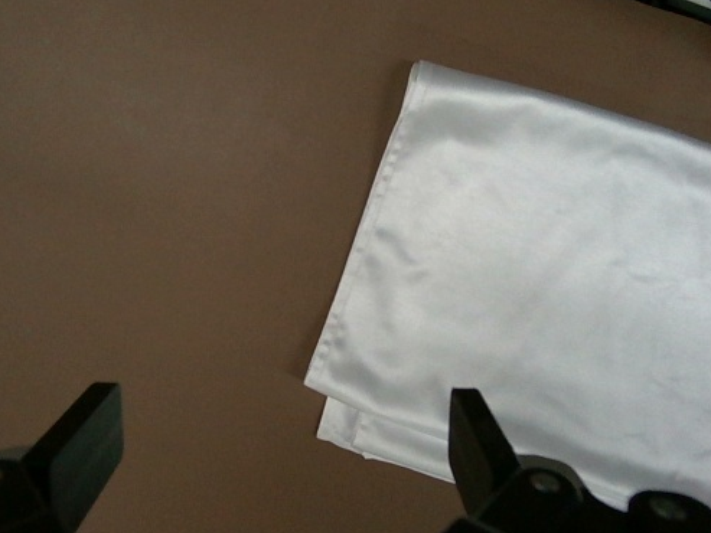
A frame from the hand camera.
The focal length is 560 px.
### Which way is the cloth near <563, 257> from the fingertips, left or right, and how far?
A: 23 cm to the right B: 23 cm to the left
A

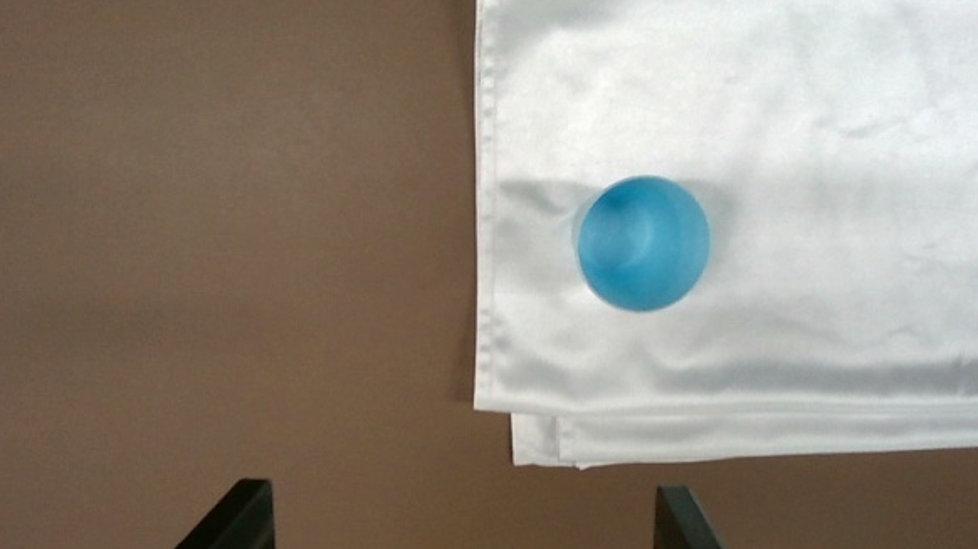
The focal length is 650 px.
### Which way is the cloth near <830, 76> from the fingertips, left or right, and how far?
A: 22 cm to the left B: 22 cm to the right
B

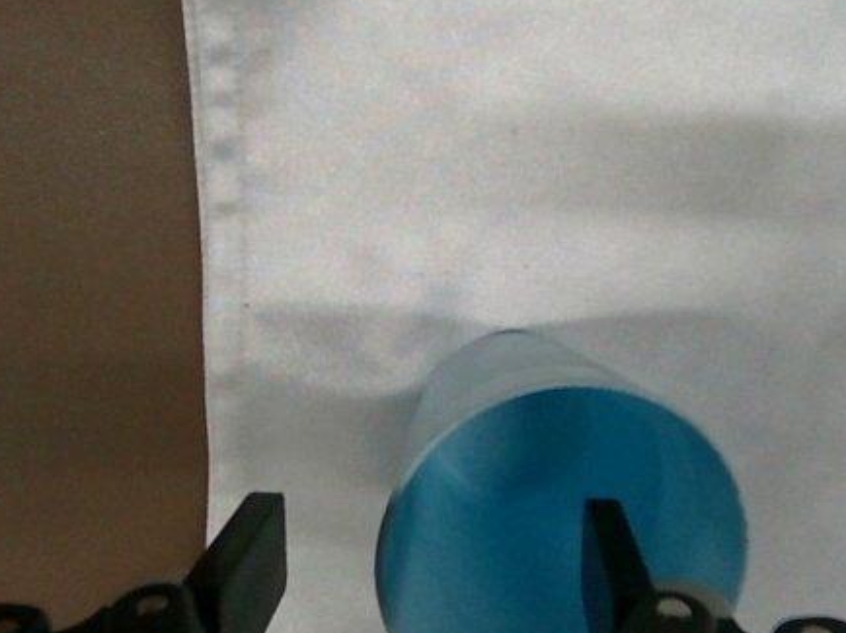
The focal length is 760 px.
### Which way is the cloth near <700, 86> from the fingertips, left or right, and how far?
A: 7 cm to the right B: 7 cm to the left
A

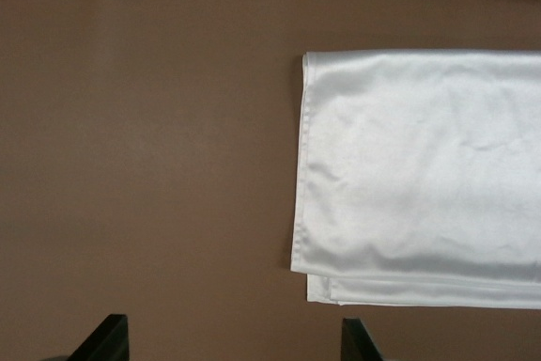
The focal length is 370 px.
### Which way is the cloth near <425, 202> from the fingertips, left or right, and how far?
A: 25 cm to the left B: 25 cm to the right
B

